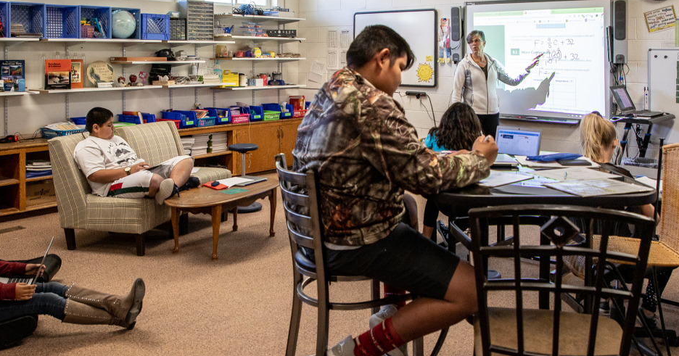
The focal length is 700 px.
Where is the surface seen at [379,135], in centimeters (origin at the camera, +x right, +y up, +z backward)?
(11, 11, -186)

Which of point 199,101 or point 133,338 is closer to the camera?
point 133,338

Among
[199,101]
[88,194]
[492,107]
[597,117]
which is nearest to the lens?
[597,117]

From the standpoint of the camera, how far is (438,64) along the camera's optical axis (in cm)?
722

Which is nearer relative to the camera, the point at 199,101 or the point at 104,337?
the point at 104,337

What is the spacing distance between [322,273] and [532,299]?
83.9 inches

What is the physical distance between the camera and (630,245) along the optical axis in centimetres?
293

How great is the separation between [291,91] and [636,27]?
3957 mm

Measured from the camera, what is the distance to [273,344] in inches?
125

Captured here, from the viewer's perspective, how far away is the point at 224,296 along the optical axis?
12.5 ft

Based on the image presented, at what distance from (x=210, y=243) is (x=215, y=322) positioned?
1.54 meters

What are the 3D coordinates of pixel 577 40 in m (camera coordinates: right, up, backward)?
(2.08, 1.20, -6.20)

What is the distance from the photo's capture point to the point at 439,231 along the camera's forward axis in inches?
186

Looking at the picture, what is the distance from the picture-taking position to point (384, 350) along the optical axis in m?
1.94

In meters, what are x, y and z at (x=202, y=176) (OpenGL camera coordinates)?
(-1.06, 0.01, -5.32)

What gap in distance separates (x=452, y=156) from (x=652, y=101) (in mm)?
4521

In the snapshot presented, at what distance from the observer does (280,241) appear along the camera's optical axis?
5000 millimetres

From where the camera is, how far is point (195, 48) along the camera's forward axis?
283 inches

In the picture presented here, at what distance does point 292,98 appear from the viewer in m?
8.05

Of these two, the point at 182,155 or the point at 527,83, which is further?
the point at 527,83

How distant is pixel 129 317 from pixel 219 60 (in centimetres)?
469

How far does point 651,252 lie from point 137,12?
5015 mm

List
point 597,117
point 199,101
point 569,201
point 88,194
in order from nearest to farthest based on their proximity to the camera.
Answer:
point 569,201 < point 597,117 < point 88,194 < point 199,101
